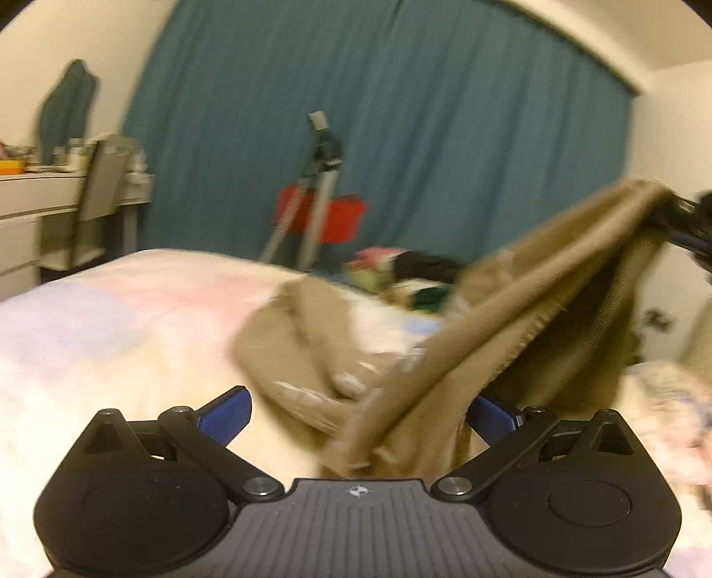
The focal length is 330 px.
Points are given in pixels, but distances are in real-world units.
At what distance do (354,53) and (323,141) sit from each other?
2.907ft

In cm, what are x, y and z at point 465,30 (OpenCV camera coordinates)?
(59.8, -156.1, 132.5)

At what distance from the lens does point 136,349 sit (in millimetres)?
357

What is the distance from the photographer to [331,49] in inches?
54.68

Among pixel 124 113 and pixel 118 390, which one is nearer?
pixel 118 390

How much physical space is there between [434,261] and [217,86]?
4.952 ft

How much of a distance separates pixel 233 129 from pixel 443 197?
3.938 ft

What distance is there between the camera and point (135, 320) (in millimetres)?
406

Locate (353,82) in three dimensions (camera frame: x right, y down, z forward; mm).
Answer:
(-28, -1175, 1463)

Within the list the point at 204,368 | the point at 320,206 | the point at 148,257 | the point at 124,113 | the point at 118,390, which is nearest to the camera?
the point at 118,390

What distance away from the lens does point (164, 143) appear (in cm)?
151.7

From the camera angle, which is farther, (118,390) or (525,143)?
(525,143)

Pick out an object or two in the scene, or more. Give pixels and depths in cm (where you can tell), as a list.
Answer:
- tan garment (512, 320)
- bed (111, 338): 35.2 cm
- chair (98, 187): 98.9 cm
- blue curtain (378, 111): 151.8 cm
- red box (329, 218)

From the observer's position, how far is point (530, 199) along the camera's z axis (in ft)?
5.442

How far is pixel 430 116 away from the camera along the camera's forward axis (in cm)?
152.9

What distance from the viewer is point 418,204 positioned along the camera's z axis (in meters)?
1.692

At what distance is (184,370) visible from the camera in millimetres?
364

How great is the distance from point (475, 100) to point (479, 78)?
149 millimetres
